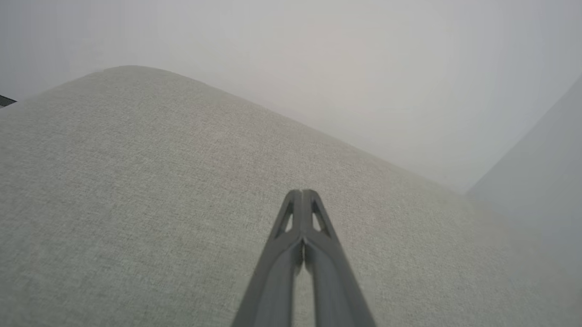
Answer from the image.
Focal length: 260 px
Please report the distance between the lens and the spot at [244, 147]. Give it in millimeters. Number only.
327
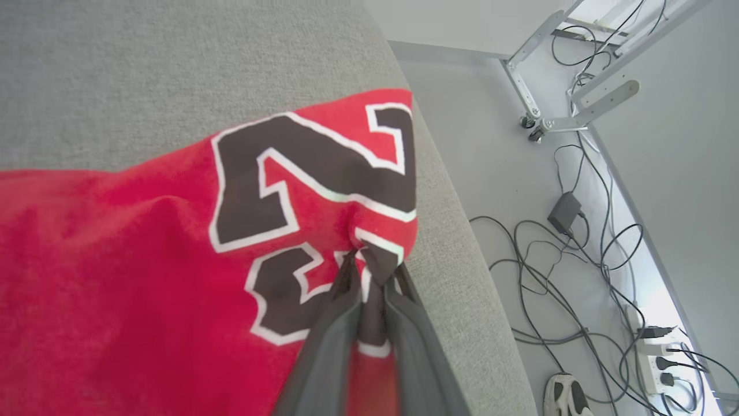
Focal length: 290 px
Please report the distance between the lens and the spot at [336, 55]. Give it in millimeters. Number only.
250
